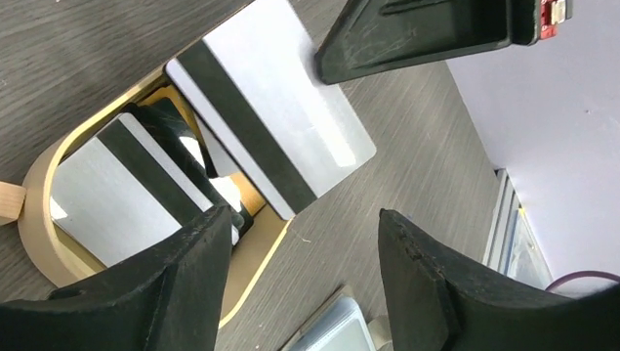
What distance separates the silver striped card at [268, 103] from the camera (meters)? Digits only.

0.167

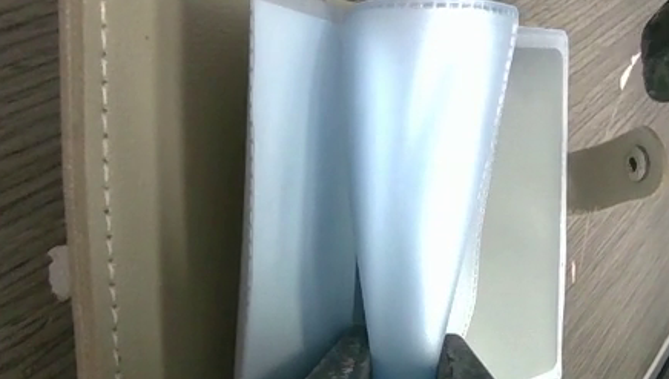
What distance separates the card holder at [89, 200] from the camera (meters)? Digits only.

0.094

